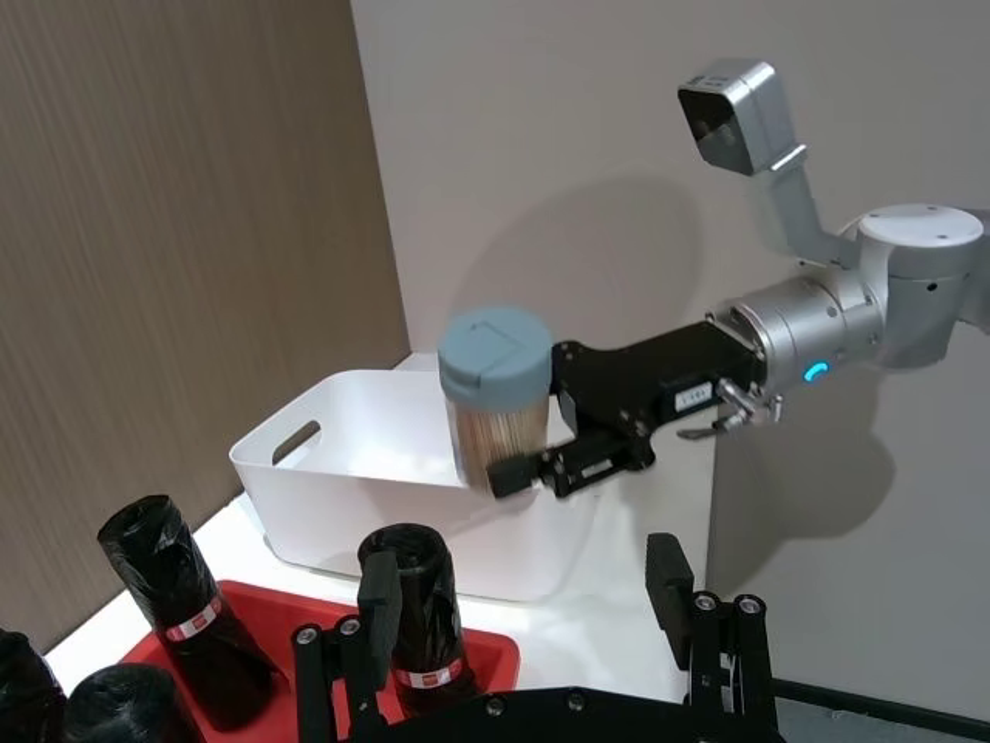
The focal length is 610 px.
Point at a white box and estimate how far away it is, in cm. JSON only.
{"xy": [311, 511], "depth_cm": 50.7}
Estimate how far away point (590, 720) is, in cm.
12.6
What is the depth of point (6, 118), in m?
0.447
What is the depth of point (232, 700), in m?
0.389
